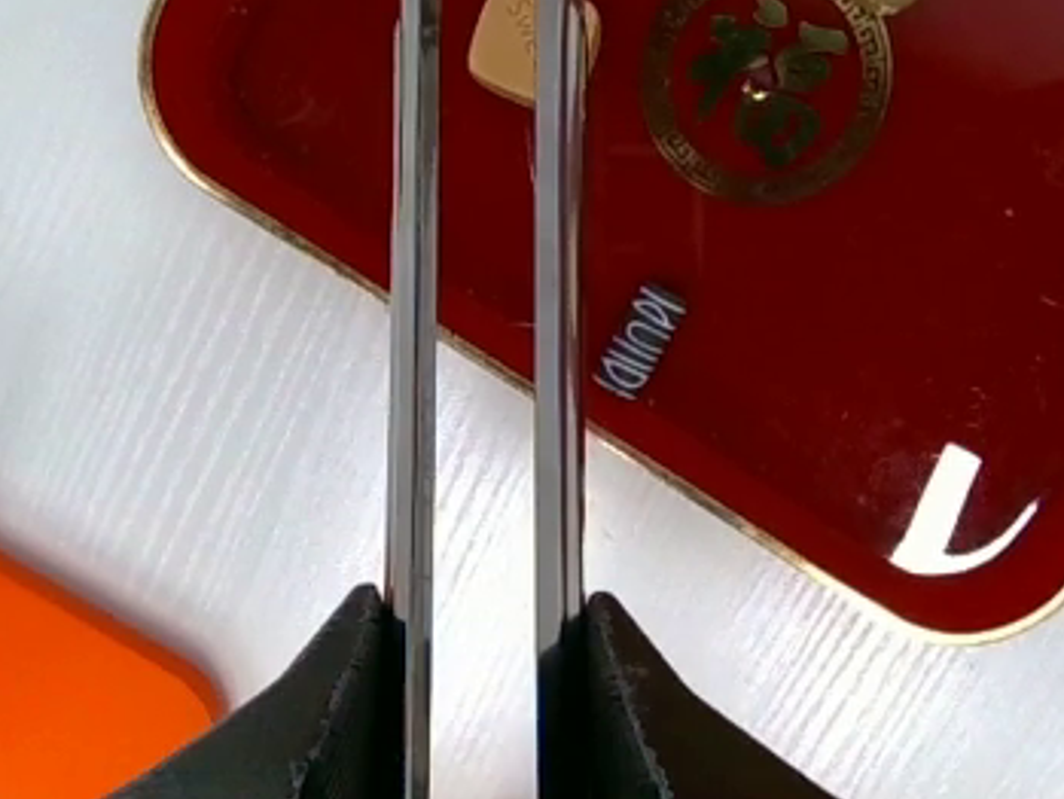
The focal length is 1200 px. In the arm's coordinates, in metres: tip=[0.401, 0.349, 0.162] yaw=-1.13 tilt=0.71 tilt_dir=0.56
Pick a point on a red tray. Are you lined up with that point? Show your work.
Red tray: at (1056, 355)
Spot straight below the gripper: (556, 451)
Gap right in the picture ≈ 0.113 m
Gap up in the picture ≈ 0.025 m
Picture right, in the arm's axes = (cos(yaw), sin(yaw)) = (cos(-1.13), sin(-1.13)) = (0.427, -0.904)
Picture up, in the arm's axes = (-sin(yaw), cos(yaw)) = (0.904, 0.427)
Move = gap right × picture right + gap up × picture up = 0.113 × (0.427, -0.904) + 0.025 × (0.904, 0.427) = (0.071, -0.091) m
Target = tip + move = (0.401, 0.349) + (0.071, -0.091) = (0.472, 0.258) m
Length of the move = √(0.071² + (-0.091)²) = 0.115 m
Lined up (within 0.02 m)? 0.115 ≥ 0.02, so no
